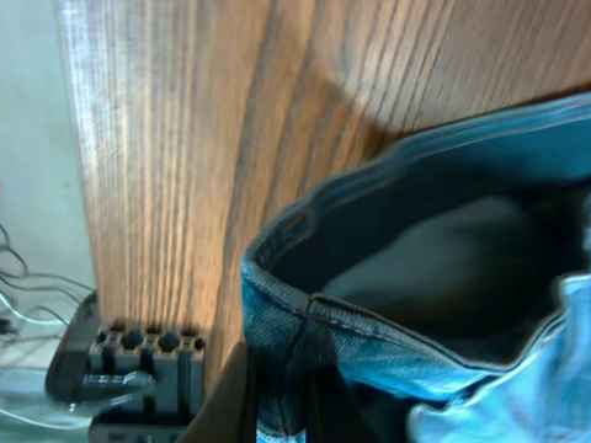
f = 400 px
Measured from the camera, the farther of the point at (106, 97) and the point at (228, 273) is the point at (228, 273).
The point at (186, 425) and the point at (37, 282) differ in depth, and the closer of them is the point at (186, 425).
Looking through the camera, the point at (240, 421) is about 6.2 cm away.
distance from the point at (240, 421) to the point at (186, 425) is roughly 20.0 cm
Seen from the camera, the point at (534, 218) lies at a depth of 19.8 cm.
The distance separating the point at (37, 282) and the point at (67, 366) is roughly 107.0 cm.
